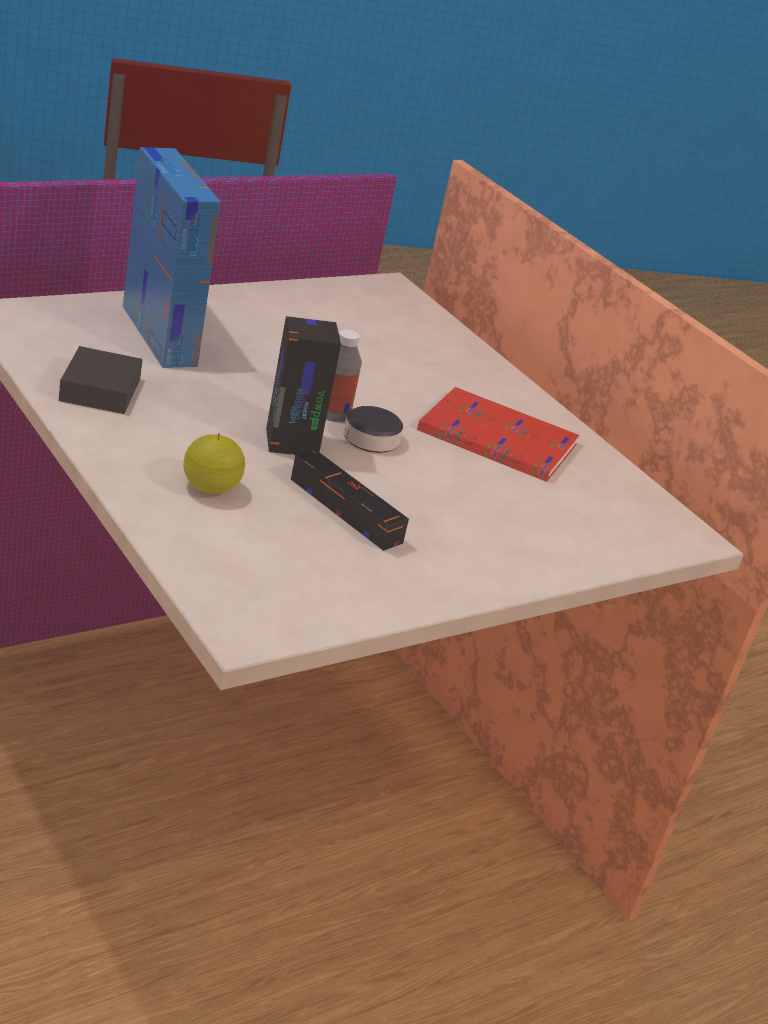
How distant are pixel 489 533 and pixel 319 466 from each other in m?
0.25

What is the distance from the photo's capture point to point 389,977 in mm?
2324

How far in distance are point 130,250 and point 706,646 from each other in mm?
1106

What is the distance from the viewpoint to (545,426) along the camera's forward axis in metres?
2.25

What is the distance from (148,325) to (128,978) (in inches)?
39.78

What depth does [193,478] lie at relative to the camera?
1900mm

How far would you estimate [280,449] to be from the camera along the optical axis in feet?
6.74

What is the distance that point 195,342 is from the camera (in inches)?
86.72

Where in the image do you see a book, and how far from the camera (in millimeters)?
[499, 433], 2204 millimeters

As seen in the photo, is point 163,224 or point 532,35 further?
point 532,35

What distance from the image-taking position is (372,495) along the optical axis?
6.338 ft

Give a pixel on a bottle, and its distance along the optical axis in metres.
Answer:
(345, 377), 2.129 metres

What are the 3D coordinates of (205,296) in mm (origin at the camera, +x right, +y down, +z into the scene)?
(-268, -324, 2165)

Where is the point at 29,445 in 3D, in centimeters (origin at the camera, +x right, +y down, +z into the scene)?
(-63.5, -11.9, 258.3)

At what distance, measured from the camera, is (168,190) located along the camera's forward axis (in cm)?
211.4

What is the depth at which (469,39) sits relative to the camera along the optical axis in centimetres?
461.9

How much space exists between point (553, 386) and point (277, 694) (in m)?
0.85

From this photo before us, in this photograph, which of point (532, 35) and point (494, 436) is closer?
point (494, 436)

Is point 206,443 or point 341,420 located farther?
point 341,420
